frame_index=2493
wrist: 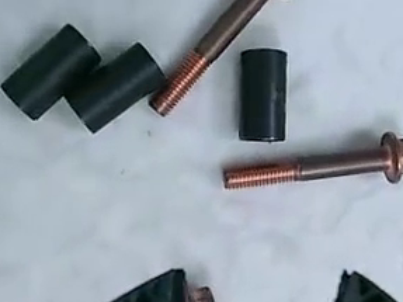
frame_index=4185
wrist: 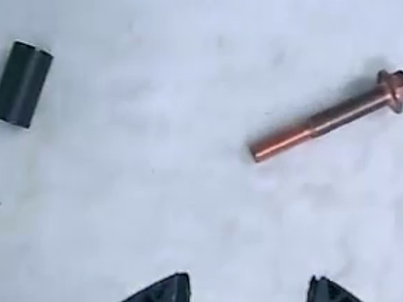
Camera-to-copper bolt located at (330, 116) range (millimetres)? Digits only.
265
